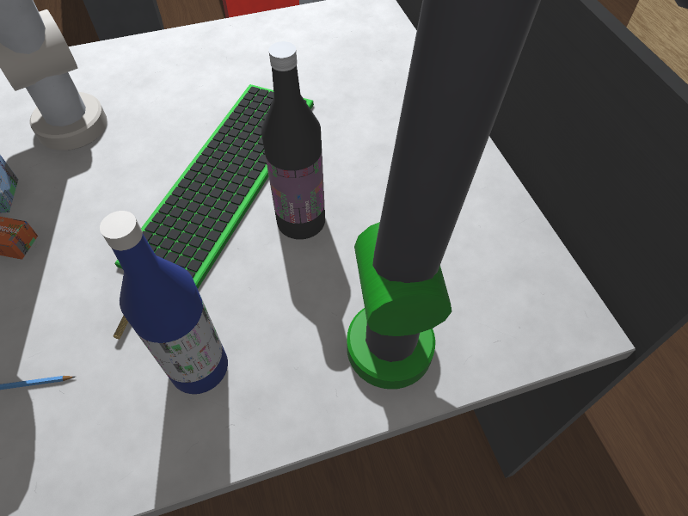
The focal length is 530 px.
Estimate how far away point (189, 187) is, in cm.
85.2
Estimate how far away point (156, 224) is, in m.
0.810
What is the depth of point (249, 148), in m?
0.902
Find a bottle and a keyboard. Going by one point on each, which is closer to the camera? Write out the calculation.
Bottle: pixel (165, 309), depth ≈ 51.8 cm
Keyboard: pixel (213, 189), depth ≈ 85.0 cm
Compare the depths: 51.8 < 85.0
Answer: bottle
